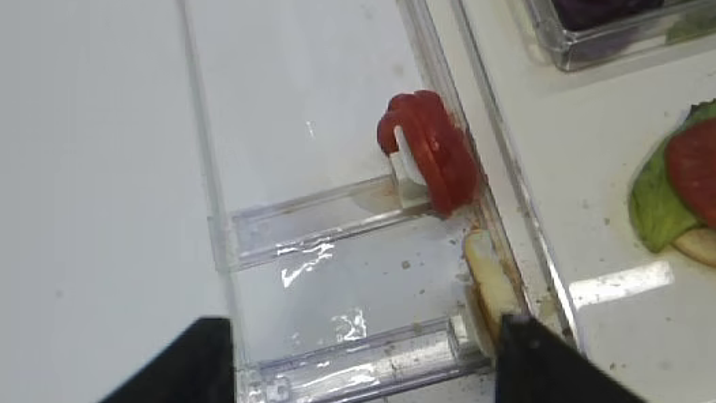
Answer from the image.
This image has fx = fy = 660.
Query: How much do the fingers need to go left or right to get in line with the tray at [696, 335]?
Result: right 19.2 centimeters
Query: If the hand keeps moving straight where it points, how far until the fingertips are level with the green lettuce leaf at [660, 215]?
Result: 26.0 centimeters
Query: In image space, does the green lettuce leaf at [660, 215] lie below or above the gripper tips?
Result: above
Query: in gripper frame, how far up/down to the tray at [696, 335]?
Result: down 13.7 centimeters
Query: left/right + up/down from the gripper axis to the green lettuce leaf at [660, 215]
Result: right 17.7 centimeters; down 7.8 centimeters
